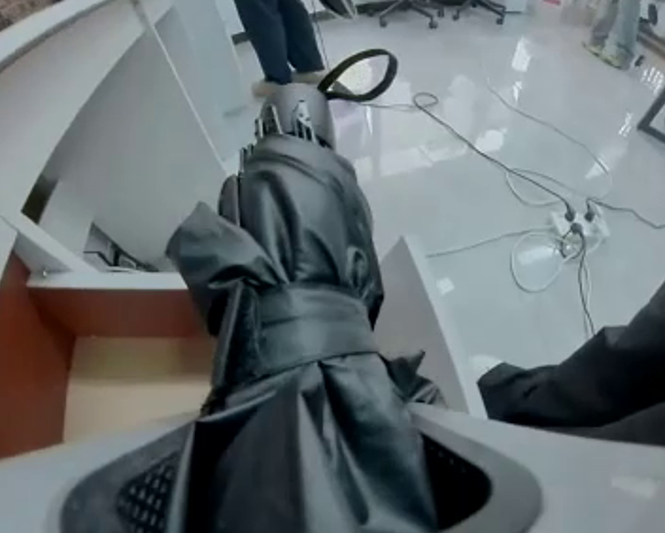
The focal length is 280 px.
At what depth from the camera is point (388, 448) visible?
0.229 ft

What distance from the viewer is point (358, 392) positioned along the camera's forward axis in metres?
0.08

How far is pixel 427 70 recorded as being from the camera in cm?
147.6

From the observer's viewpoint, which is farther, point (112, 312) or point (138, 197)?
point (138, 197)

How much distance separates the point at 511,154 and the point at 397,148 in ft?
1.56

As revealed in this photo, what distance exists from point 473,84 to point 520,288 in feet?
4.16

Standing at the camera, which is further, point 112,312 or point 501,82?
point 501,82

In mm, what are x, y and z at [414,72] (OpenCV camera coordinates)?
(495, -1108, 1460)

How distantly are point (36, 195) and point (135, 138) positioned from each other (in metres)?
0.34

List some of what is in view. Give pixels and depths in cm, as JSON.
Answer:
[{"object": "umbrella", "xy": [299, 303], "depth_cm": 9.0}, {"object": "drawer", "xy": [121, 382], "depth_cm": 20.1}]

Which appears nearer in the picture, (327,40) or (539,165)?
(539,165)

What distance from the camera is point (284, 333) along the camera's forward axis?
87 millimetres

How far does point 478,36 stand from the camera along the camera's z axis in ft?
6.14

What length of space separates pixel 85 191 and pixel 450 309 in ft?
3.35

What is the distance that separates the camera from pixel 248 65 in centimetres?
168.6

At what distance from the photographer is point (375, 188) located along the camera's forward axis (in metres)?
0.96

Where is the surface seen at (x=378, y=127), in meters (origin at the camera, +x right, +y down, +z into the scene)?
(0.205, -0.590, 1.156)

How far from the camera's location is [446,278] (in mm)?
772
